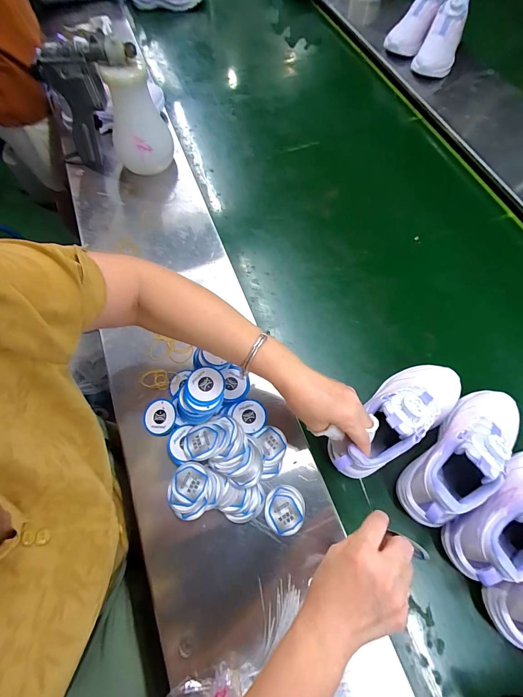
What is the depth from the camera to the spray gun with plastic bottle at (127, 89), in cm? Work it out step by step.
Edge pixels: (72, 37), (141, 175)
Actual span parallel to the image plane ≈ 27.2 cm
Span in pixels = √((141 - 72)² + (175 - 37)²) = 154 px
Focal length ≈ 320 px
Distance = focal length · actual span / span in pixels = 320 · 27.2 / 154 = 56.5 cm
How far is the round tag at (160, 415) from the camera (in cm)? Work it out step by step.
Edge pixels: (159, 399), (159, 436)
Actual span parallel to the image plane ≈ 5.1 cm
Span in pixels = 436 - 399 = 37 px
Distance = focal length · actual span / span in pixels = 320 · 5.1 / 37 = 44.1 cm
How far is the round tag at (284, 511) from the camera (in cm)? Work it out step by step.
Edge pixels: (284, 485), (284, 536)
Actual span parallel to the image plane ≈ 6.5 cm
Span in pixels = 536 - 485 = 51 px
Distance = focal length · actual span / span in pixels = 320 · 6.5 / 51 = 40.8 cm
